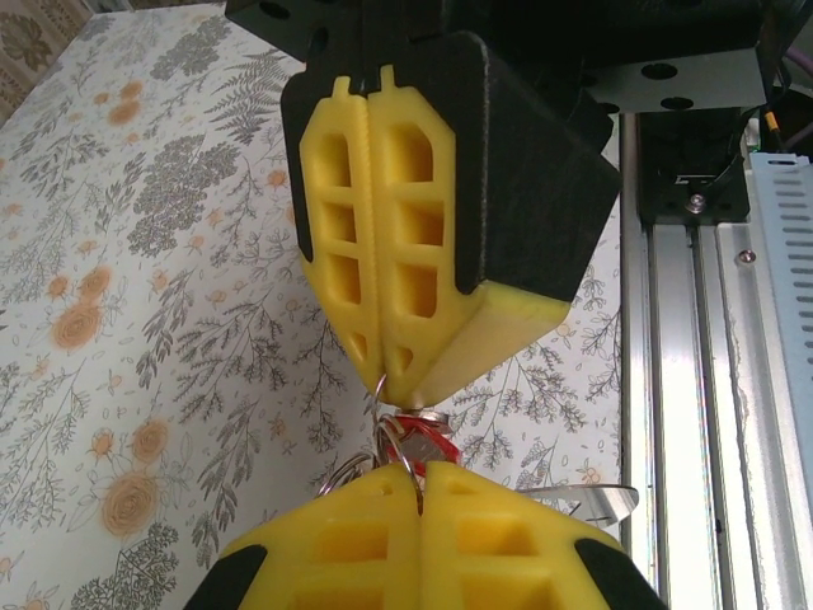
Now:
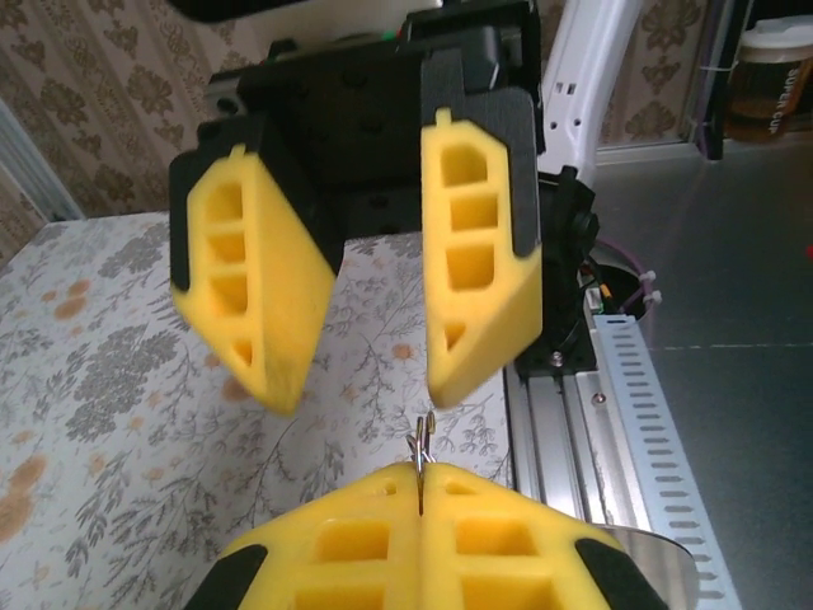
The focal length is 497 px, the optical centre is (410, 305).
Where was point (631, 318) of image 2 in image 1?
[804, 159]
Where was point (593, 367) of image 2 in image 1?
[743, 219]
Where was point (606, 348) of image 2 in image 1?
[762, 196]
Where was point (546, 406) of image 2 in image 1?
[673, 261]
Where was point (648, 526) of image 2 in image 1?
[789, 414]
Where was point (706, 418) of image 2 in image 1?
out of view
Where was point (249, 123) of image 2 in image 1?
moved
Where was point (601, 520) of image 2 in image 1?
[728, 399]
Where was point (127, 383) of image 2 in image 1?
[186, 198]
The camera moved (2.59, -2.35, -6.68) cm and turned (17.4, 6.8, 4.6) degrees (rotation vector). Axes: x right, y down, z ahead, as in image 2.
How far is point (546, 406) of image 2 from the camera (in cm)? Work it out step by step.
Same point in image 1: (673, 261)
Lens distortion: small
Without the rotation = (673, 261) rotated by (-17.4, -6.8, -4.6) degrees = (606, 394)
Shift in x = 606 - 546 = 60 px
Pixels from centre = 606 - 410 = 196 px
Depth = (focal length * move right - pixels from centre * move ahead) / shift = (497 * 2.59 - 196 * (-6.68)) / 60 = (1287.23 - (-1309.28)) / 60 = 2596.51 / 60 = 43.3 cm
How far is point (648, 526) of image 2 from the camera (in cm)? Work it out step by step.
Same point in image 1: (789, 414)
Lens distortion: small
Without the rotation = (789, 414) rotated by (-17.4, -6.8, -4.6) degrees = (750, 541)
Shift in x = 750 - 648 = 102 px
Pixels from centre = 750 - 410 = 340 px
Depth = (focal length * move right - pixels from centre * move ahead) / shift = (497 * 2.59 - 340 * (-6.68)) / 102 = (1287.23 - (-2271.2)) / 102 = 3558.43 / 102 = 34.9 cm
